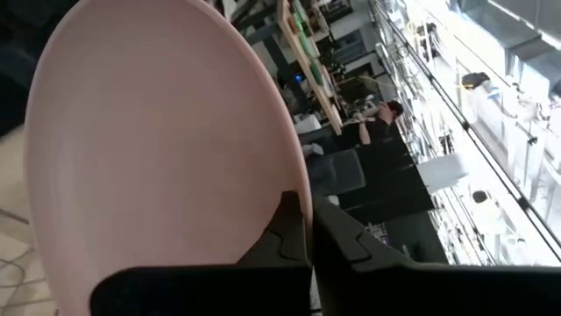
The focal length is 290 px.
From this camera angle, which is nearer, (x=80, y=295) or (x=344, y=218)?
(x=344, y=218)

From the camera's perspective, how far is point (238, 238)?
0.462 feet

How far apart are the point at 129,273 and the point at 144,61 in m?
0.128

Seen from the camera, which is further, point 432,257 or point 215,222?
point 432,257

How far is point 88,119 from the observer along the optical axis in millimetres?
157

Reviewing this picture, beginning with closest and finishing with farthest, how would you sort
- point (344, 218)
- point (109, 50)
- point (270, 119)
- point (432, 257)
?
point (344, 218) → point (270, 119) → point (109, 50) → point (432, 257)

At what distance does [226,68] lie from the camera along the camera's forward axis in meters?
0.117

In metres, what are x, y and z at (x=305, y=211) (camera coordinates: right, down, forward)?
(0.007, 0.016, 0.089)

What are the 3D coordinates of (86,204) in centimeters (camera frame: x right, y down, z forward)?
(-11.8, 2.7, 16.7)

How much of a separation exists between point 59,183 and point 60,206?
13 millimetres

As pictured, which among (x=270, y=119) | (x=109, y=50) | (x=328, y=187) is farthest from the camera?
(x=328, y=187)

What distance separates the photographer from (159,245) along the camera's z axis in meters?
0.159

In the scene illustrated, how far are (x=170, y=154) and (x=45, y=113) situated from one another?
0.072m

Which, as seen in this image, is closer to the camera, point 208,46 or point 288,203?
point 288,203

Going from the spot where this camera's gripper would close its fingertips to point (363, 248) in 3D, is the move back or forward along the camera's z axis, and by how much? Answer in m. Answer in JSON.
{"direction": "back", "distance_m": 0.044}

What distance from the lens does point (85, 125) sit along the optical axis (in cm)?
15.8

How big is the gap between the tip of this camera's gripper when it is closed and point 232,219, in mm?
50

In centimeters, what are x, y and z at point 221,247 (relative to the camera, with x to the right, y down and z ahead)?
(-3.2, 4.5, 14.6)

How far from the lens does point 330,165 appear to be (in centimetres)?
352.9

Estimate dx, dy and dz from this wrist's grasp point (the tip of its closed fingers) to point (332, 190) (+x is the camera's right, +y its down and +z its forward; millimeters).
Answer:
(573, 345, 3265)

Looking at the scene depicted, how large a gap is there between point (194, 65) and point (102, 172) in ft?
0.301

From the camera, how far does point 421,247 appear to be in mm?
2582

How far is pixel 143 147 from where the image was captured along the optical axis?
156 mm

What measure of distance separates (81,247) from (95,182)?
0.130ft

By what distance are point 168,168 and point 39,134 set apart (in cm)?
7.5

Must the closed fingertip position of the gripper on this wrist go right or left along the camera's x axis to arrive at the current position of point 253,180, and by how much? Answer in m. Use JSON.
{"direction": "left", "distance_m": 0.024}

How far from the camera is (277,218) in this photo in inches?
3.21
